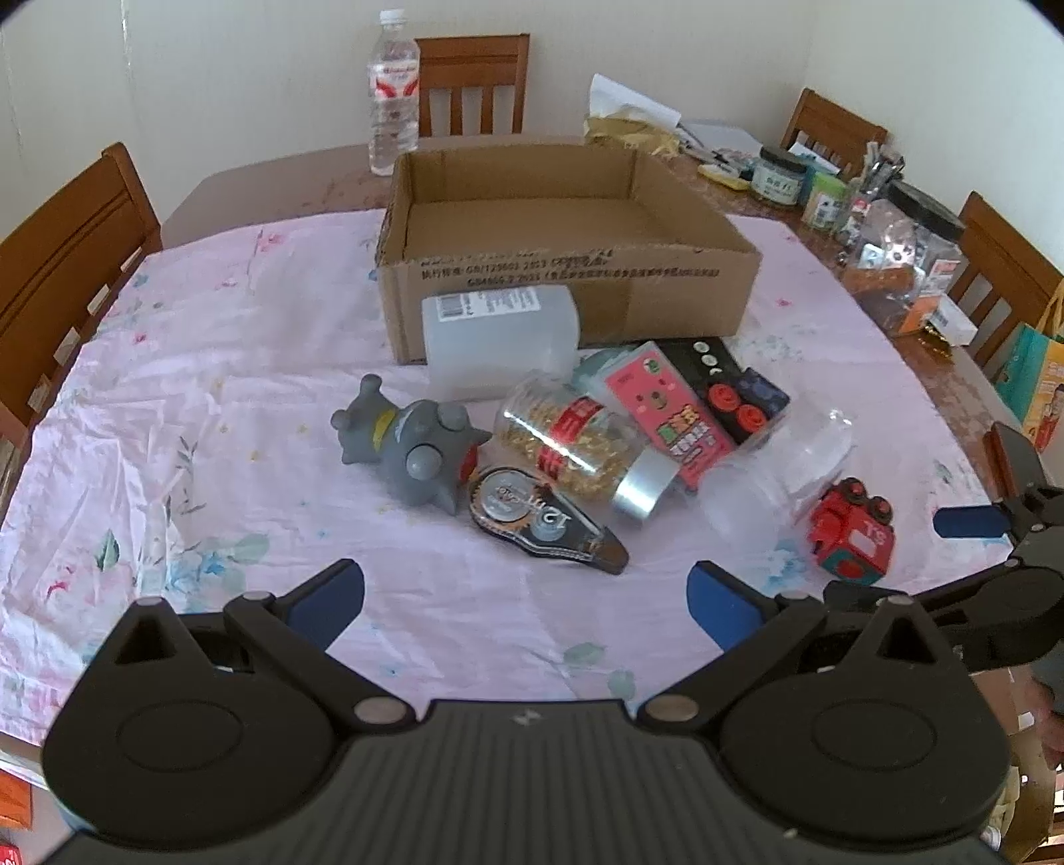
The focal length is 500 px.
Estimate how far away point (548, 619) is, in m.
0.217
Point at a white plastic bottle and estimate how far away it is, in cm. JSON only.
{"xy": [397, 55], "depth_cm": 42.2}
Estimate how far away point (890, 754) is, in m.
0.040
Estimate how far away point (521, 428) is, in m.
0.247
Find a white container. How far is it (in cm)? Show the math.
Position in the image: (485, 341)
Edge pixels: (425, 350), (578, 336)
Size in the image = sqrt((578 - 425)^2 + (350 - 336)^2) = 154 px
Actual size ≈ 8.3 cm
Distance from the camera = focal length * actual size / size in the image = 500 * 8.3 / 154 = 26.9 cm
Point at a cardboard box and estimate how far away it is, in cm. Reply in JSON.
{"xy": [652, 262], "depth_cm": 28.4}
